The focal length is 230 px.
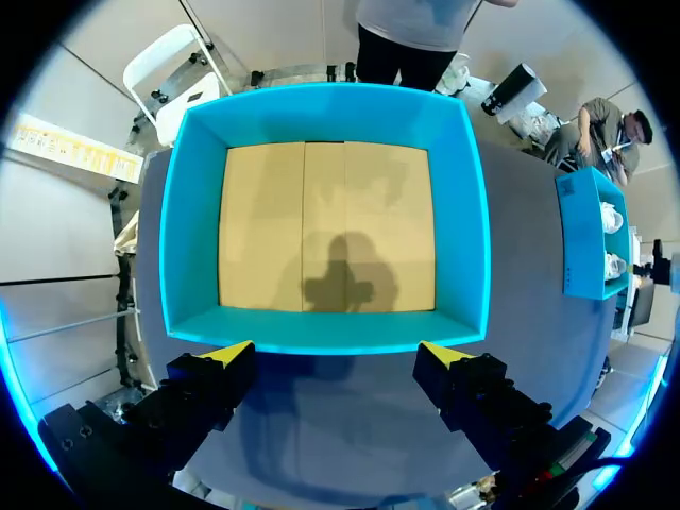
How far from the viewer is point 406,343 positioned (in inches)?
8.06

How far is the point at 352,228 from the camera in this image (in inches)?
13.34

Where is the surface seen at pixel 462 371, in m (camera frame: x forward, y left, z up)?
(0.063, -0.044, -0.039)

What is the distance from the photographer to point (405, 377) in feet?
1.127

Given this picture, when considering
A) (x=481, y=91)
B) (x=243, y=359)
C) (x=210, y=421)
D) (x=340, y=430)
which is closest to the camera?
(x=210, y=421)

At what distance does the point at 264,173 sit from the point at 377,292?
26.5cm

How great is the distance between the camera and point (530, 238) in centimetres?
34.6

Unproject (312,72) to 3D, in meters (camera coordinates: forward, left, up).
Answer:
(1.146, 0.174, 1.294)

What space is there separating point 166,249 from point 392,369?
0.379 metres

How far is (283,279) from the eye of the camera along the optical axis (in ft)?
1.108

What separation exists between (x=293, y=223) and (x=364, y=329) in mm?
189

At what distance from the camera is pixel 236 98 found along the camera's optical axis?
0.669 feet

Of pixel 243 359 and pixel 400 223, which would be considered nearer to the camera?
pixel 243 359

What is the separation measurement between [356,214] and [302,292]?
0.146m

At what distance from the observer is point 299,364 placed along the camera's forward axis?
34.3 centimetres

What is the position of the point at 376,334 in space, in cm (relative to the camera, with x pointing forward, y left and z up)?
(23.9, -4.3, -8.3)

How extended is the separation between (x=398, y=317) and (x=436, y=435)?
327 mm

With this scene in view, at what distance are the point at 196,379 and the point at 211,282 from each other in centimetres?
30.5

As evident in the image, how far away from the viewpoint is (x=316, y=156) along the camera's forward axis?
338mm

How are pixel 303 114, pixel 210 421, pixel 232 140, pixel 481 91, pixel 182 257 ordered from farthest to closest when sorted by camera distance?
pixel 481 91 → pixel 232 140 → pixel 303 114 → pixel 182 257 → pixel 210 421

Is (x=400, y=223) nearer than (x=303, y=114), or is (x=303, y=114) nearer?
(x=303, y=114)

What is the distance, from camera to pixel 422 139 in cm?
30.9

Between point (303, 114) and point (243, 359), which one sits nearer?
point (243, 359)
